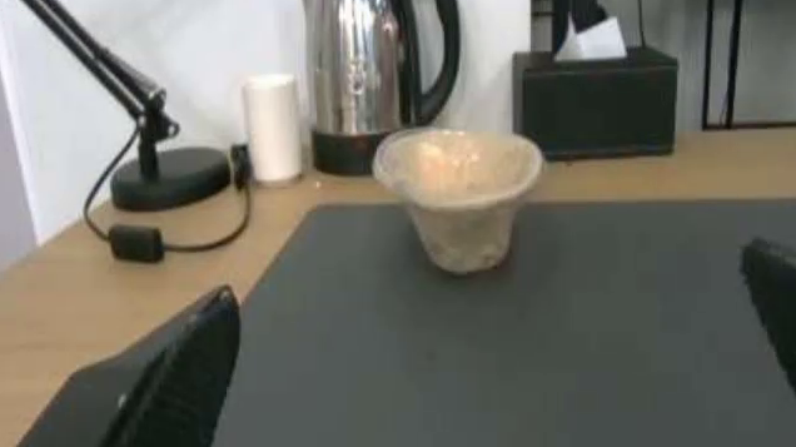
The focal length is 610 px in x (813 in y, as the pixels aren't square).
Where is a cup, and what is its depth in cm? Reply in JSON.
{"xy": [268, 94], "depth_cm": 72.9}
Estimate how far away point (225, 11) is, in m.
0.896
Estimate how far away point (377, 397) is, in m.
0.368
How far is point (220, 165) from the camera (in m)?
0.769
